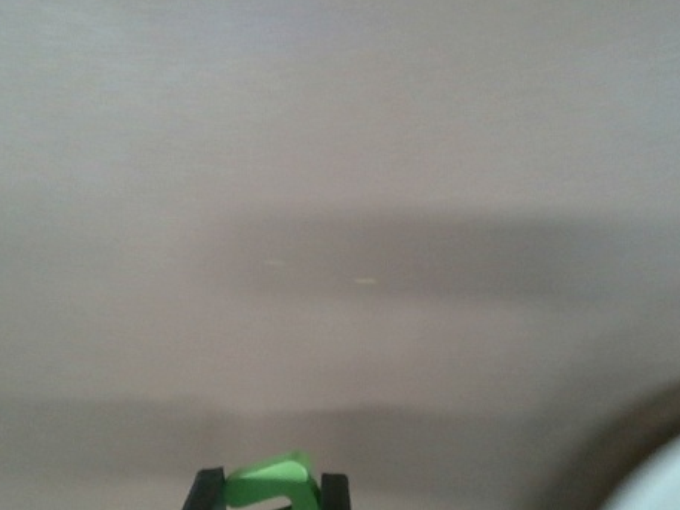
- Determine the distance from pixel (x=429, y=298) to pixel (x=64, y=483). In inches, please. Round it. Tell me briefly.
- Estimated: 6 inches.
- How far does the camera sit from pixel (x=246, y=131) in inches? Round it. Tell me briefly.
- Roughly 8 inches.
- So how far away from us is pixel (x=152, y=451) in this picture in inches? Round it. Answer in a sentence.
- Pixel (x=152, y=451) sits about 9 inches away.
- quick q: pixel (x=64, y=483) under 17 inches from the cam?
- yes
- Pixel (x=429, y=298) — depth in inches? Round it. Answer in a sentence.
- It's about 8 inches away.
